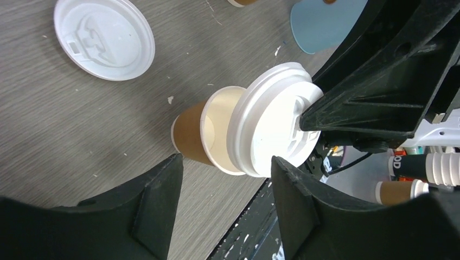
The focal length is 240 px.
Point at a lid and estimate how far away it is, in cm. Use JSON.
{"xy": [102, 29], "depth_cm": 23.5}
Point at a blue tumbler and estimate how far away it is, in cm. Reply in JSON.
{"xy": [323, 21], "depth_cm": 40.8}
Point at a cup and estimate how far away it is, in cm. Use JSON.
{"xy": [395, 192], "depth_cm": 60.7}
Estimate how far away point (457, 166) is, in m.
0.58
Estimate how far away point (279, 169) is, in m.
0.12
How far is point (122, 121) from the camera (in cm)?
25.0
